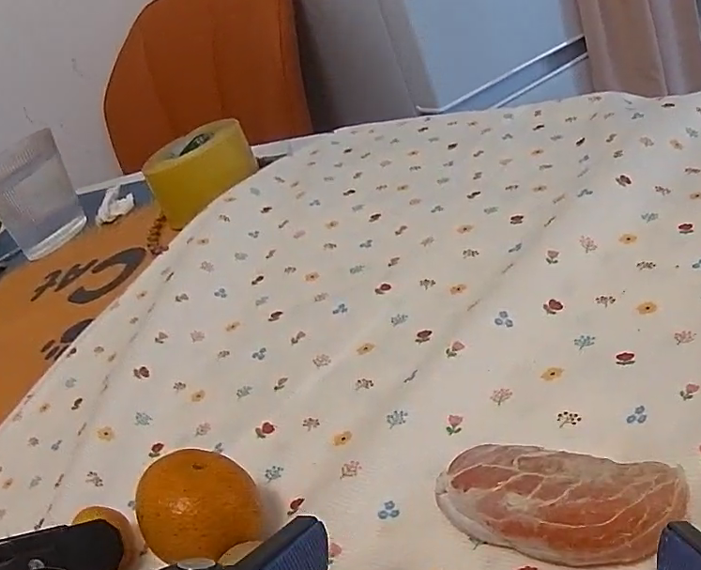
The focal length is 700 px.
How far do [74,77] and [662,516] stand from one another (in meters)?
1.283

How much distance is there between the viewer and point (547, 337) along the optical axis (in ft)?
0.830

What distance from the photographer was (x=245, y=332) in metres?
0.340

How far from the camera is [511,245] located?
31.3 cm

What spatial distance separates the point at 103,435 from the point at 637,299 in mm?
232

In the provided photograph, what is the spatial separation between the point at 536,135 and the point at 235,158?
0.212m

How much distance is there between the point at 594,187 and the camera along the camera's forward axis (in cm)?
31.2

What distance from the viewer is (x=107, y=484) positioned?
0.904 ft

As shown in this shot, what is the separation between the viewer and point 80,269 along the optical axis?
53.9 cm

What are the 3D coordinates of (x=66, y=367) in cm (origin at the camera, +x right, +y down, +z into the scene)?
(-16.4, 4.2, 37.6)

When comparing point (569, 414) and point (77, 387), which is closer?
point (569, 414)

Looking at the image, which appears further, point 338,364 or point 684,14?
point 684,14

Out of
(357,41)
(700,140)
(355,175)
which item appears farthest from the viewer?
(357,41)

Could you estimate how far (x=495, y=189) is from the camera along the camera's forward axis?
369 millimetres

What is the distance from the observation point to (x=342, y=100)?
1097 mm

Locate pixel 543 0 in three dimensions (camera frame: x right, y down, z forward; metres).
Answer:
(0.284, -0.456, 1.014)

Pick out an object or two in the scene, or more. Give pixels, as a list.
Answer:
- small orange (129, 541)

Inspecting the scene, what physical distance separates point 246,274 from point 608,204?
19.9 cm
